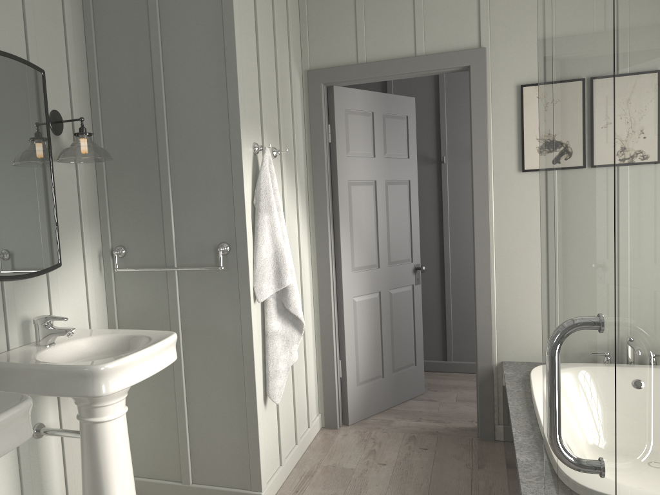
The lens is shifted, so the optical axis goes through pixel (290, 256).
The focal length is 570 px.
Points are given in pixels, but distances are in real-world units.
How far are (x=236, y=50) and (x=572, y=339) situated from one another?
1.90 meters

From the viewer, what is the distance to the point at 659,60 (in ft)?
1.69

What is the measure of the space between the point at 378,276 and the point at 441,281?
1051mm

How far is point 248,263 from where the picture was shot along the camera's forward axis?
2.53 metres

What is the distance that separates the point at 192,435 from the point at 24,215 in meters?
1.26

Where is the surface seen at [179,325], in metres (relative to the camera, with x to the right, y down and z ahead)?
(-0.52, 0.32, 2.66)

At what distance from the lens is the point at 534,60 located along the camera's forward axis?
3020mm

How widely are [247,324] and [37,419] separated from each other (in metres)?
0.95

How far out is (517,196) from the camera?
10.2ft

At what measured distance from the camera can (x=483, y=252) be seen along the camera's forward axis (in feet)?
10.4

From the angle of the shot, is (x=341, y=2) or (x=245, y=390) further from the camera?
(x=341, y=2)

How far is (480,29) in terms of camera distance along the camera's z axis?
3080 millimetres

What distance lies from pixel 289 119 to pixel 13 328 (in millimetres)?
1770

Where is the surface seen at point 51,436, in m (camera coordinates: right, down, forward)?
(-1.01, 0.76, 2.40)

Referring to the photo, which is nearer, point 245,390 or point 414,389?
point 245,390

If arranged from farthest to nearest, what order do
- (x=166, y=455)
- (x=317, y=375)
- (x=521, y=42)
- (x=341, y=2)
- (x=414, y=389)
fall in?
(x=414, y=389) > (x=317, y=375) > (x=341, y=2) > (x=521, y=42) > (x=166, y=455)

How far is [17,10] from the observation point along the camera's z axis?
228 centimetres

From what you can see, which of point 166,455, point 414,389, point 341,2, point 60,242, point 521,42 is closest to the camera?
point 60,242

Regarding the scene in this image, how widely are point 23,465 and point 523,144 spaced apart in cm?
283

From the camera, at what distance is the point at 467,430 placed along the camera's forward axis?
343 centimetres

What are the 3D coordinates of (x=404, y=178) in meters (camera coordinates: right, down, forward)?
(0.78, -0.53, 3.89)

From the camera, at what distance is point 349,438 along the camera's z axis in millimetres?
3397

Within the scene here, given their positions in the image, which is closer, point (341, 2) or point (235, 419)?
point (235, 419)
